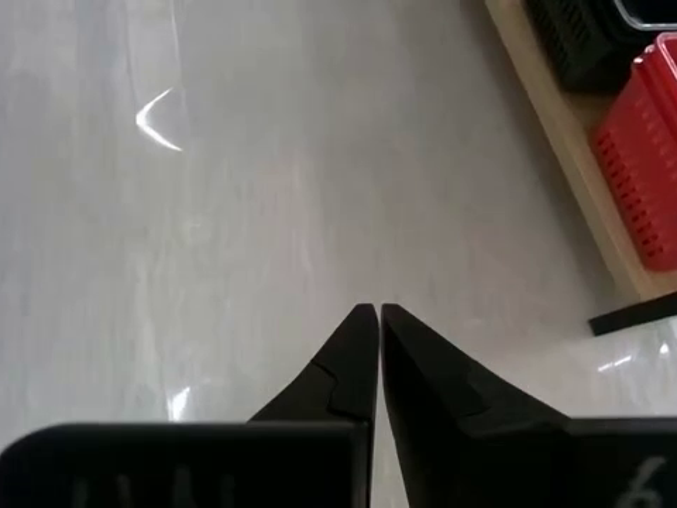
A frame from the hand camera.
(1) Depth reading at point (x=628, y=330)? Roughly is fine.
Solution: Looks like 29 centimeters.
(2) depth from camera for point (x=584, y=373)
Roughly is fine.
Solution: It's roughly 27 centimeters from the lens.
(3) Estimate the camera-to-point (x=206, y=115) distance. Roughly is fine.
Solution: About 29 centimeters.
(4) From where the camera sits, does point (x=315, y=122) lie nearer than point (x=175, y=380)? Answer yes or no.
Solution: No
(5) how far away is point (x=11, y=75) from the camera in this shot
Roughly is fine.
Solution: It's roughly 28 centimeters from the lens.
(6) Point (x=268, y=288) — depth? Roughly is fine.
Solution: Close to 26 centimeters.
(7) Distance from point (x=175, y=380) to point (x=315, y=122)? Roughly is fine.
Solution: That's roughly 18 centimeters.
